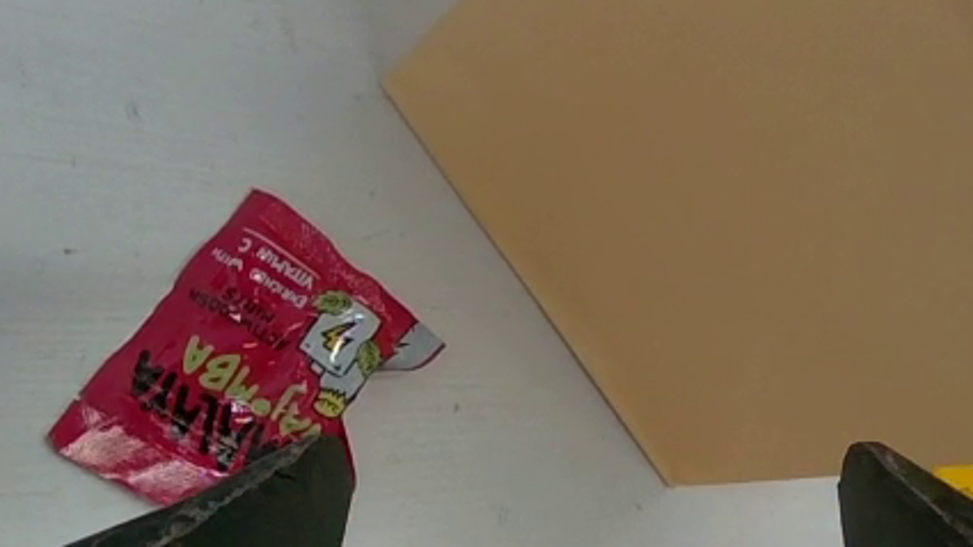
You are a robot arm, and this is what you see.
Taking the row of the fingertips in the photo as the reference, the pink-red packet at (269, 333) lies above it.
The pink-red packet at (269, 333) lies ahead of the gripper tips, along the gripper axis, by 11.4 cm.
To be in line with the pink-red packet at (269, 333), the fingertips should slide 11.3 cm to the left.
